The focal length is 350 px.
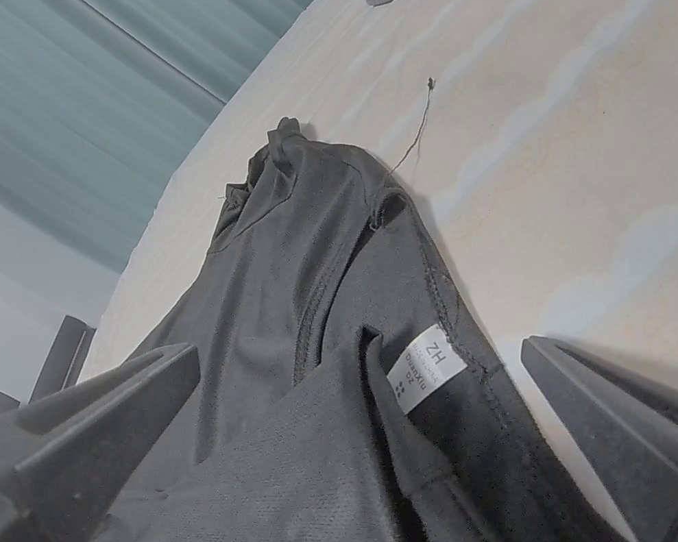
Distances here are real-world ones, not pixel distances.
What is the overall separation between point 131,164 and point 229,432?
207.8cm

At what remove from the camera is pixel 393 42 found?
0.269m

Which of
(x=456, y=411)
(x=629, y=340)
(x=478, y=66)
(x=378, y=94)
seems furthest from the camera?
(x=378, y=94)

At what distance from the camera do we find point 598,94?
0.105m

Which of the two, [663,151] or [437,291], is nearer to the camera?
[663,151]

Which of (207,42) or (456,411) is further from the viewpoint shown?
(207,42)

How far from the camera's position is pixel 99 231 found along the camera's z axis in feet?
7.151

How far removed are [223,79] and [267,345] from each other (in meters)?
1.664

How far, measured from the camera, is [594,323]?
0.090m

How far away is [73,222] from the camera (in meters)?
2.091

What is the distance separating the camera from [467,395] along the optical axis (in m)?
0.112

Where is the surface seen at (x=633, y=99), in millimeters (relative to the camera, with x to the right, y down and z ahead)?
(106, -54, 92)

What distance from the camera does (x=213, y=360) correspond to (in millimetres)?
247

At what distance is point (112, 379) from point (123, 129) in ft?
6.745

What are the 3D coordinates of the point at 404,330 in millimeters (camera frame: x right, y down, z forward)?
(25, 24, 142)

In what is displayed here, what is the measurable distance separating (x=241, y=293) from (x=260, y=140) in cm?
30.6

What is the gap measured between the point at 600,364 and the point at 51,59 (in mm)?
2191

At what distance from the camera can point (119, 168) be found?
181.7 cm

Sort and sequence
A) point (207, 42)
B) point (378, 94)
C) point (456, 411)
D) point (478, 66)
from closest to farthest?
point (456, 411)
point (478, 66)
point (378, 94)
point (207, 42)

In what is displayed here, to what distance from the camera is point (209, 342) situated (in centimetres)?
26.3

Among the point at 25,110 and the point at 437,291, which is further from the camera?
the point at 25,110

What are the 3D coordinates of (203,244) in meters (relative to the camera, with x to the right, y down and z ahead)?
(-0.175, -0.029, 0.451)

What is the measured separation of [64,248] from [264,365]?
270.7 centimetres
